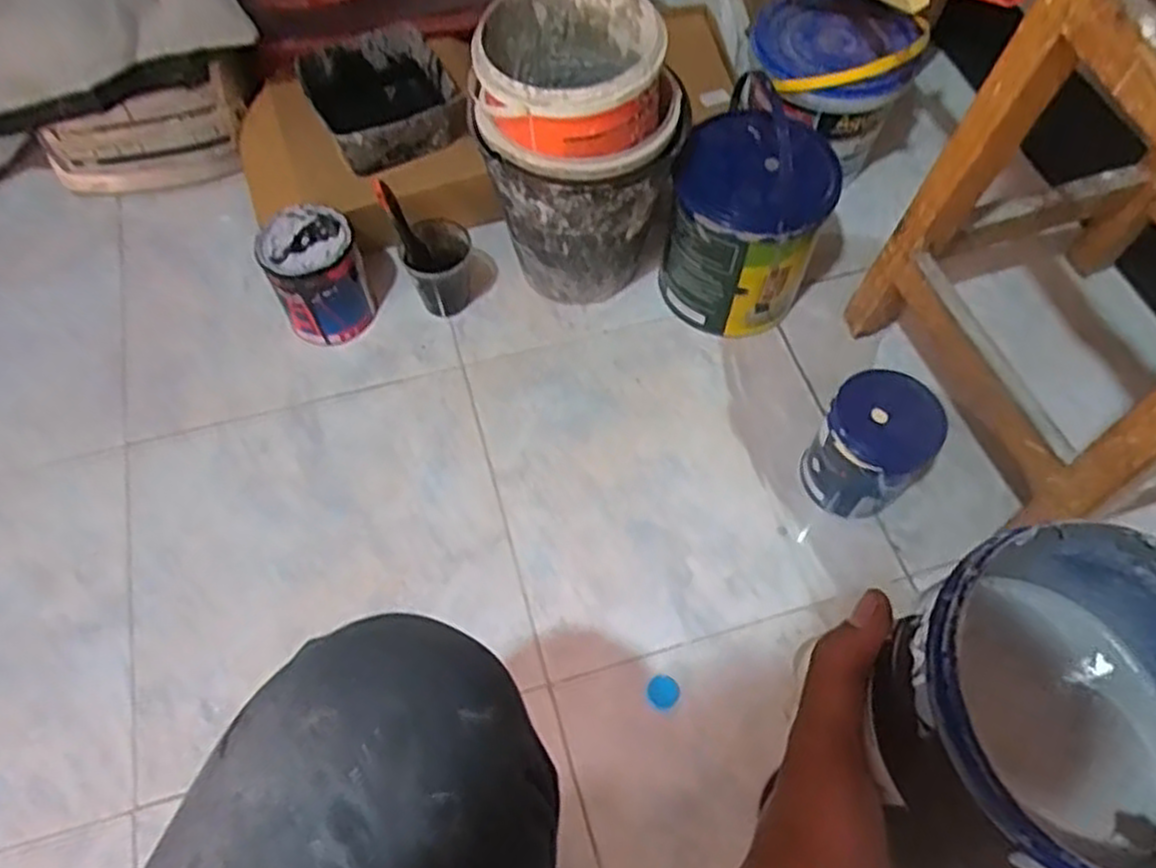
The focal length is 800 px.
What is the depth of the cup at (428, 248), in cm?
95.6
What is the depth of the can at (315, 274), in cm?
95.1
